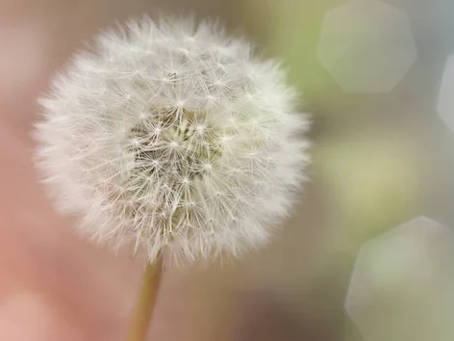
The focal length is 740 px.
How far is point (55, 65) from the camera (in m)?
0.134
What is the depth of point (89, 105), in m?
0.120
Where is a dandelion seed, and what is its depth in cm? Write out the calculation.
Location: (173, 142)
Opposite edges: (44, 117), (304, 167)
Span in the image = √((304 - 44)² + (167 - 117)²) = 265 px
Physical span ≈ 4.3 cm
Depth = focal length · physical span / span in the image = 740 · 4.3 / 265 = 12.0 cm
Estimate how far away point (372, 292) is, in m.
0.135
